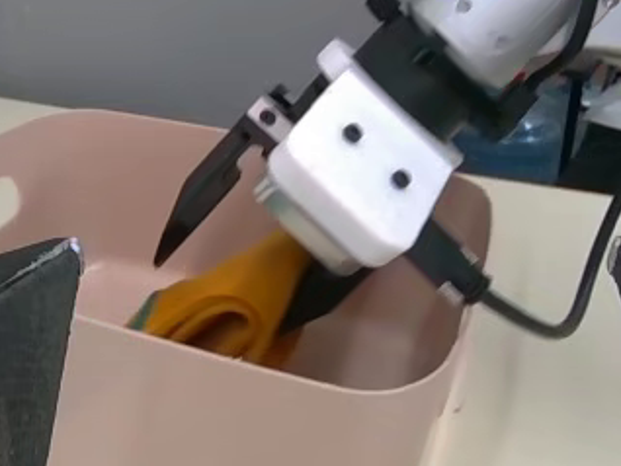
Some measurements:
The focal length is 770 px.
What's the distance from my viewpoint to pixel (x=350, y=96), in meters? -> 0.23m
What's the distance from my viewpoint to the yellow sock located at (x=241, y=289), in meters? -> 0.30m
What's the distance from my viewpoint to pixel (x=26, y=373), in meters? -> 0.08m
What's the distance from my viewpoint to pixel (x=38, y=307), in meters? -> 0.08m
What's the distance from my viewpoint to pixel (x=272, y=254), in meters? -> 0.32m
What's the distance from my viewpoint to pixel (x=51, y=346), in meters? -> 0.09m
